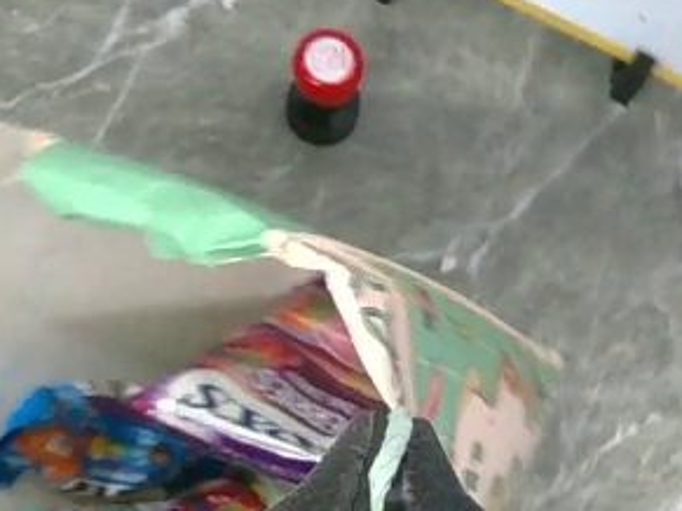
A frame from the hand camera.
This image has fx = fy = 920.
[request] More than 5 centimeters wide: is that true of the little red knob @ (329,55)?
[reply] no
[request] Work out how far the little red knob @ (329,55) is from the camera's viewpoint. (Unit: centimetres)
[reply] around 45.1 centimeters
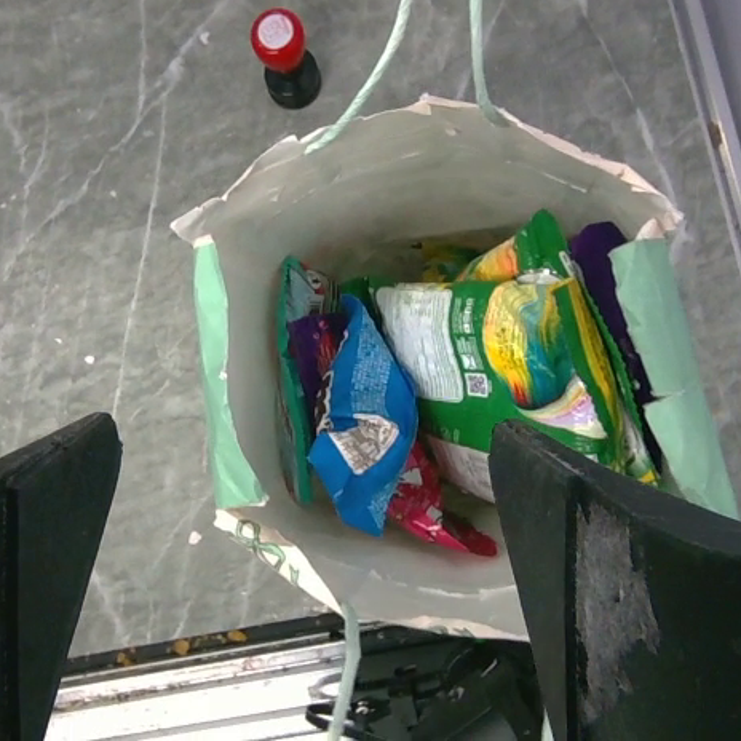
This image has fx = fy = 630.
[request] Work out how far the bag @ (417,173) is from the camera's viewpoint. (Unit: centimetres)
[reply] around 29.1 centimeters
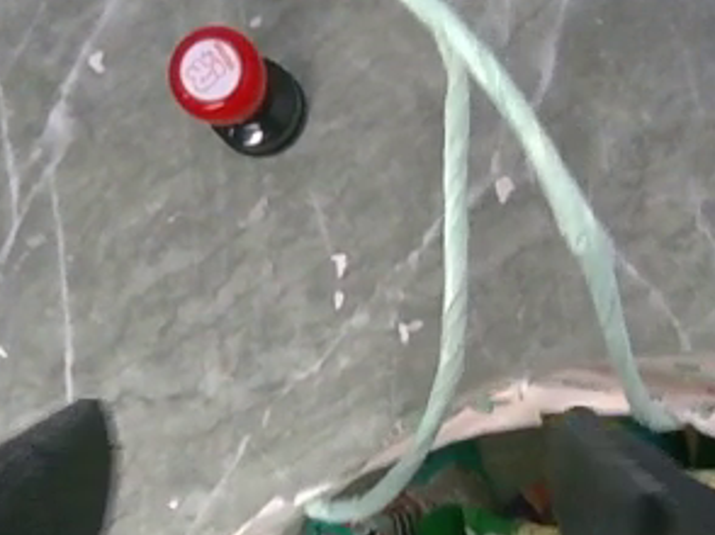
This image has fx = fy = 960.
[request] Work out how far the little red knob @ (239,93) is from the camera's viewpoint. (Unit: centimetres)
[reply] around 35.3 centimeters
